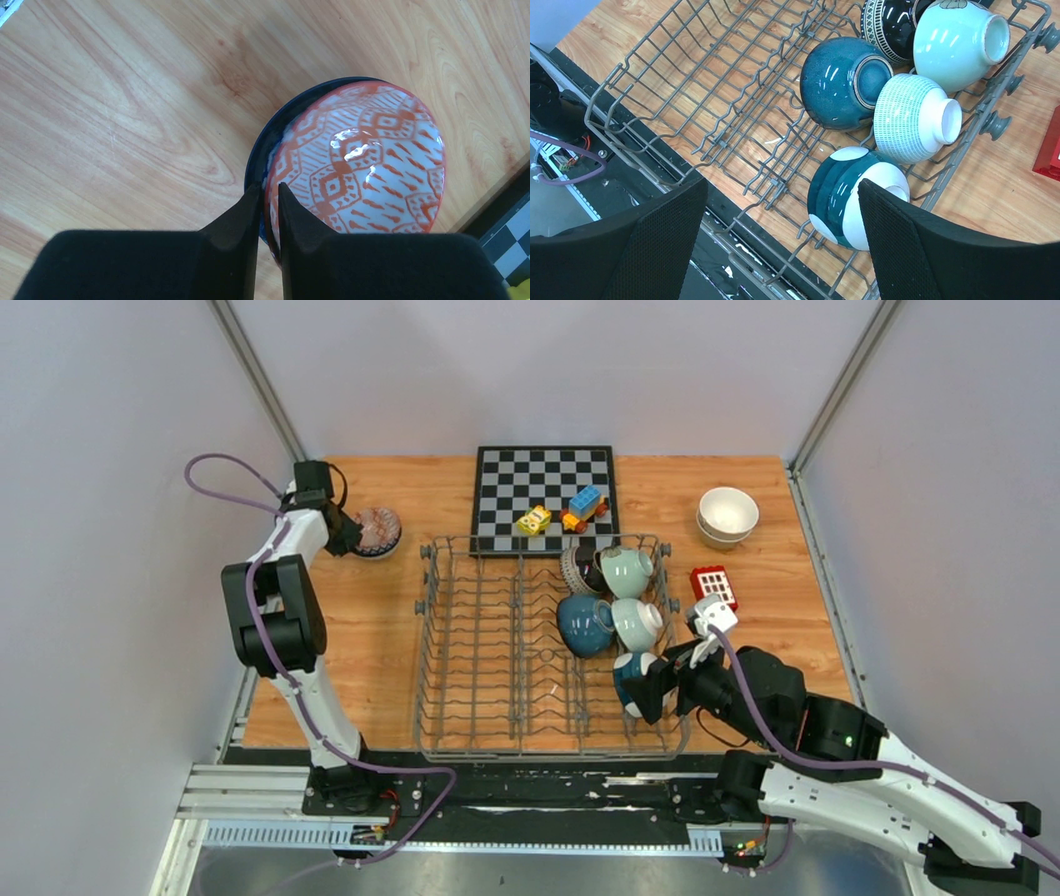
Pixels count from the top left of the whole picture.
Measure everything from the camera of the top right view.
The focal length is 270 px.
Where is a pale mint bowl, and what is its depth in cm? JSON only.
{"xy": [955, 43], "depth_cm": 29.8}
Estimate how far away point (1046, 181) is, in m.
0.32
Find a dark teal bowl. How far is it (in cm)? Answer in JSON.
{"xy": [837, 81], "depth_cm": 29.8}
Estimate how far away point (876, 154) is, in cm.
27.7
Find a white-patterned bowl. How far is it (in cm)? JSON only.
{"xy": [911, 118], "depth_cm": 28.0}
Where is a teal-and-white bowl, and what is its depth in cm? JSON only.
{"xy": [845, 193], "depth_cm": 25.5}
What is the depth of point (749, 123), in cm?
42.6
